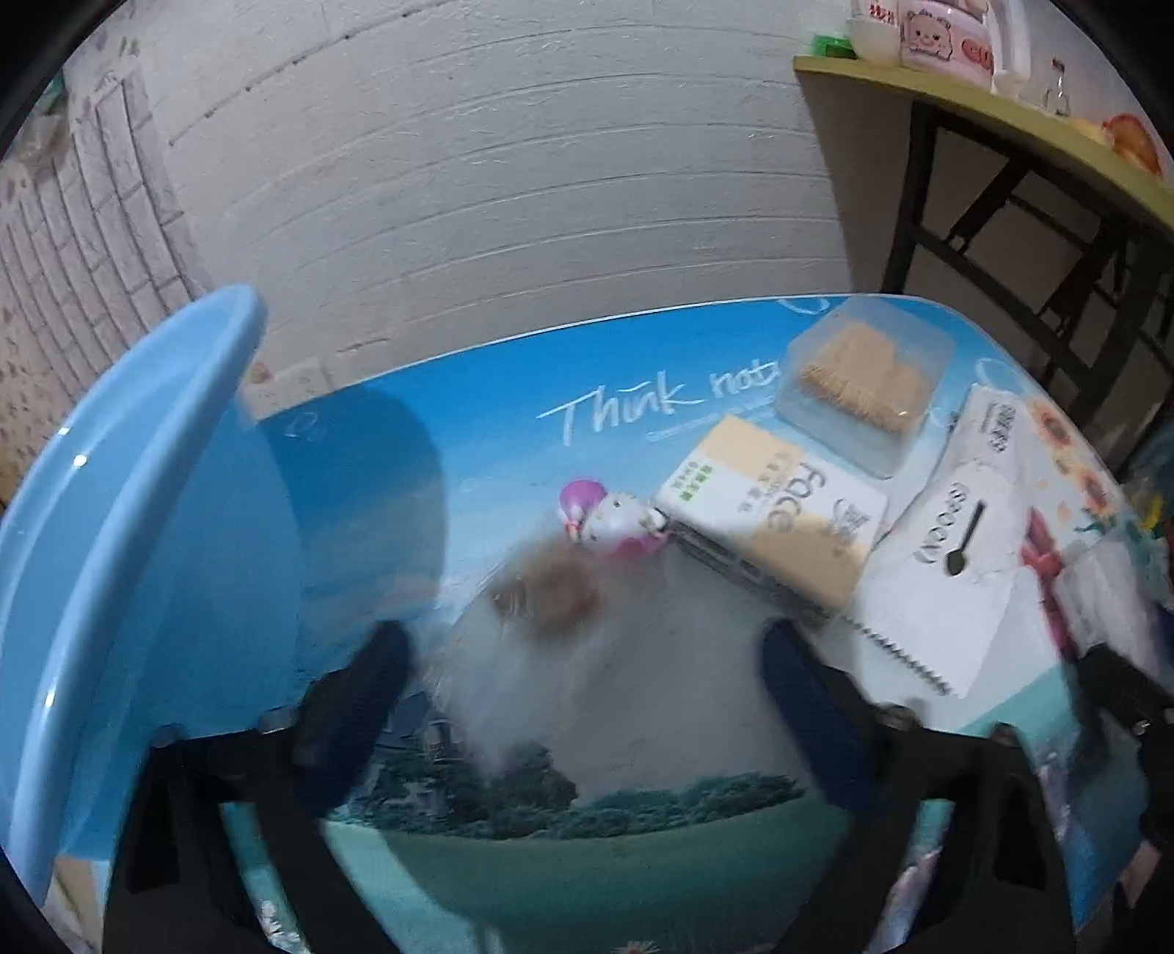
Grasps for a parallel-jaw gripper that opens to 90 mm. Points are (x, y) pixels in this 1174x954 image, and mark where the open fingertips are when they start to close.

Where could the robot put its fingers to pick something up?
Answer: [[635, 487], [848, 643]]

